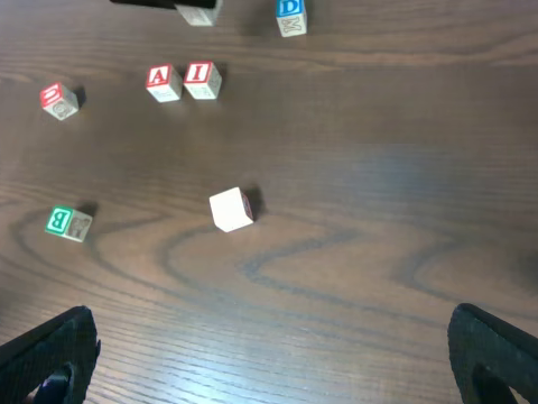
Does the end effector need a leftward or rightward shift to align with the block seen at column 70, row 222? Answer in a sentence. In this image, the block seen at column 70, row 222 sits on the gripper's left.
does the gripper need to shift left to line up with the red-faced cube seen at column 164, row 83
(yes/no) Yes
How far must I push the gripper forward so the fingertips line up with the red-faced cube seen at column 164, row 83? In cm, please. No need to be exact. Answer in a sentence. Looking down the gripper's axis, the fingertips are behind the red-faced cube seen at column 164, row 83 by 36 centimetres.
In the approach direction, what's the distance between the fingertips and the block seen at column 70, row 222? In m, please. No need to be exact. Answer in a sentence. In the pointing direction, the distance still to close between the jaws and the block seen at column 70, row 222 is 0.27 metres.
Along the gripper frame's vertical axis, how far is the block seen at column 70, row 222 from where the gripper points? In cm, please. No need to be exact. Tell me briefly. It's 11 centimetres down in the gripper's frame.
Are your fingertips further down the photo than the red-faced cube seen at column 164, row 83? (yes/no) Yes.
